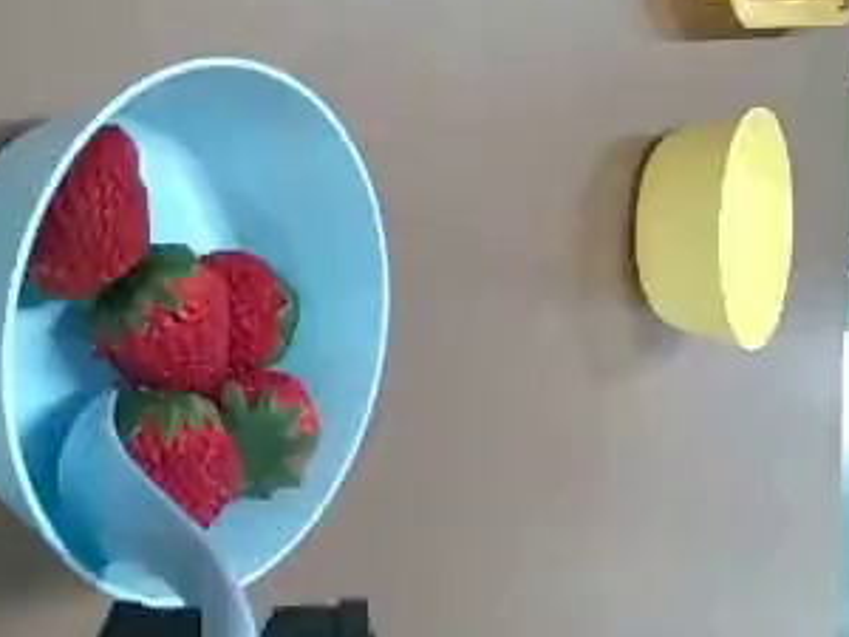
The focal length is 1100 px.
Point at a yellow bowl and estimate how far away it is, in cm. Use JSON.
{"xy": [717, 227], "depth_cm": 48.7}
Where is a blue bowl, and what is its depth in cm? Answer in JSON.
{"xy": [307, 222], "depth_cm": 28.3}
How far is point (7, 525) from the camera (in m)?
0.26
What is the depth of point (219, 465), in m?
0.25
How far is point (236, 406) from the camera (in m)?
0.26
